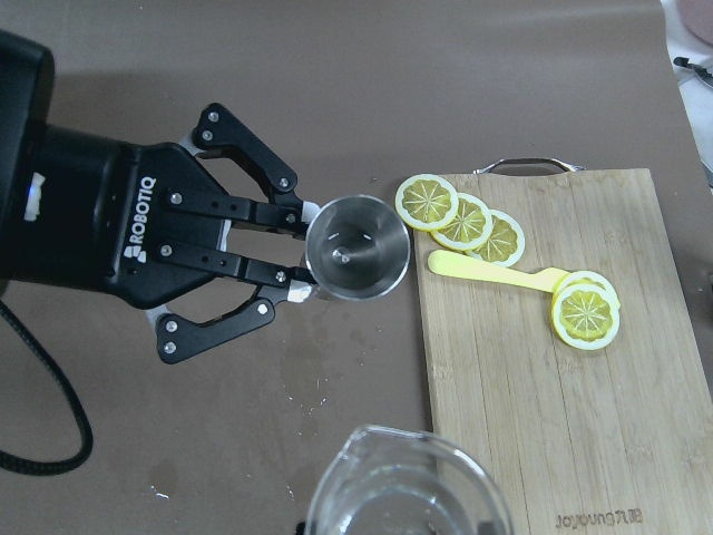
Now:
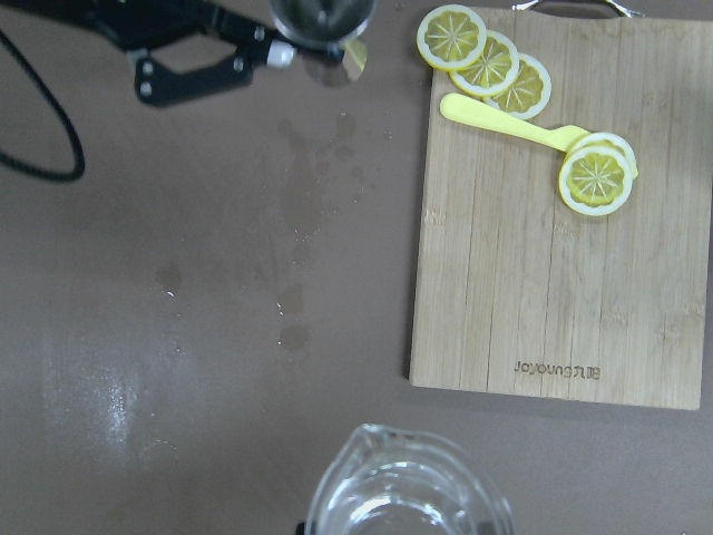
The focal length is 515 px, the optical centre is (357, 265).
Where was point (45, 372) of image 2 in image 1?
out of view
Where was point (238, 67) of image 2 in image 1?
moved
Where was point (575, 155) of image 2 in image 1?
[562, 294]
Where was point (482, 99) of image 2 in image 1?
[465, 253]
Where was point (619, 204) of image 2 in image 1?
[613, 335]
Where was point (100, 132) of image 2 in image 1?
[82, 325]
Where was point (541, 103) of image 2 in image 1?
[519, 250]
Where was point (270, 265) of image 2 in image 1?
[276, 447]
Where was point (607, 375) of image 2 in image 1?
[649, 515]
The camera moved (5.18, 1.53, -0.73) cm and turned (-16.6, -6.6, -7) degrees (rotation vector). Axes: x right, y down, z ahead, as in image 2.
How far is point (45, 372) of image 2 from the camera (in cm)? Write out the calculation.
Match in image 1: out of view, so can't triangulate
Depth ≈ 46.0 cm
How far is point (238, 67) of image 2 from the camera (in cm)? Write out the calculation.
Match in image 1: it moved, so can't triangulate
Depth ≈ 26.4 cm
